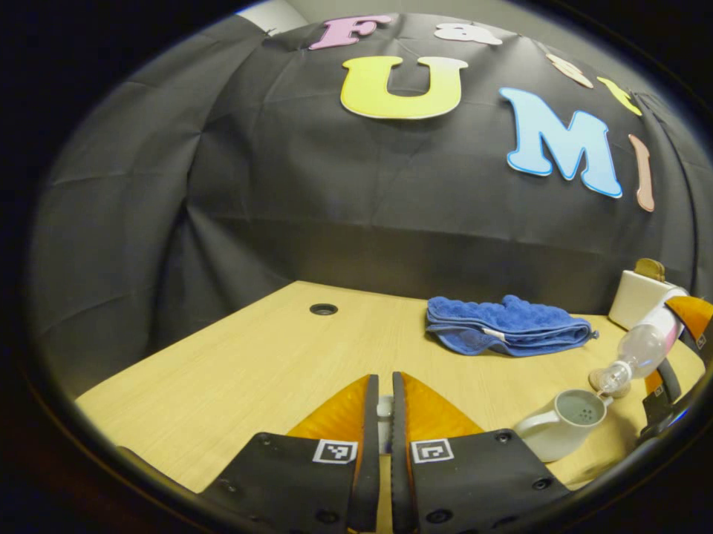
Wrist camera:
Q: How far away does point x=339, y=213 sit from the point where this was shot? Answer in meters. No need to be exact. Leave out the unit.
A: 0.55
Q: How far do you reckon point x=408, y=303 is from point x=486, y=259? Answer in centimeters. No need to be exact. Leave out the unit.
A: 22
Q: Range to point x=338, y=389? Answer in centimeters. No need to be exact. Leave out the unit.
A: 24
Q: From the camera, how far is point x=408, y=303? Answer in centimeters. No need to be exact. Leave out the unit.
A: 55
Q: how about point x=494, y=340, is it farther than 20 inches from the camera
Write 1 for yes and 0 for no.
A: 0
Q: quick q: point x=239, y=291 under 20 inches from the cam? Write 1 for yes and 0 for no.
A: 0
